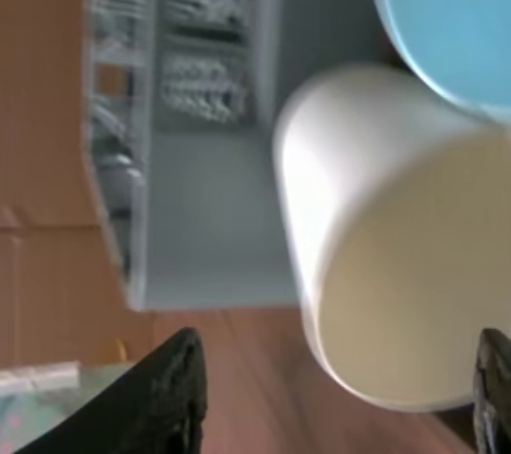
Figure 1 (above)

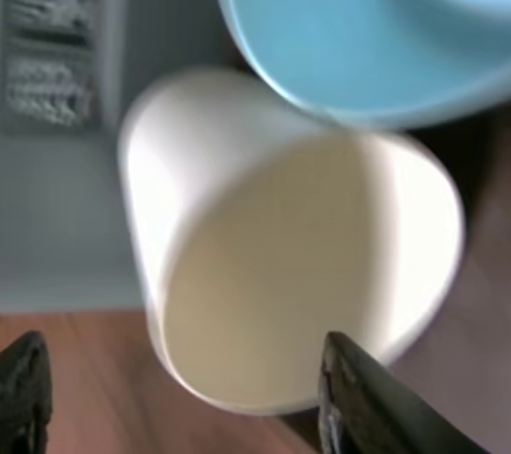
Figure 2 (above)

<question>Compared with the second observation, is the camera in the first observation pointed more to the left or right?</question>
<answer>Left.</answer>
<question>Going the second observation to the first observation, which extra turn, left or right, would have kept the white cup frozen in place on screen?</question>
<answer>Right.</answer>
